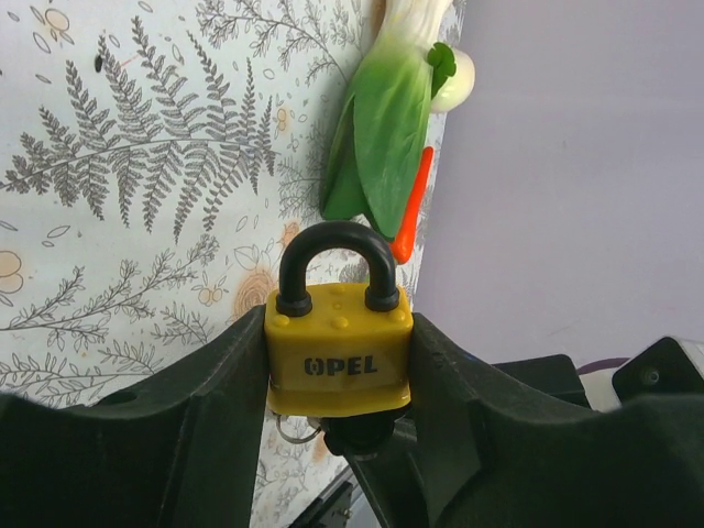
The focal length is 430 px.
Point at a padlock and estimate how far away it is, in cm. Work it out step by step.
Location: (338, 338)
Edge pixels: (265, 319), (411, 319)
Size in the image = 411 - 265 = 146 px
Actual size ≈ 4.3 cm
Distance = focal length · actual size / size in the image = 430 · 4.3 / 146 = 12.7 cm
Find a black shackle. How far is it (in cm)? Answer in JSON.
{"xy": [355, 237], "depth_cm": 11.5}
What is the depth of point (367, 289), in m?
0.13
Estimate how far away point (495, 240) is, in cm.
60.6
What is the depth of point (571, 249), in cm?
56.6
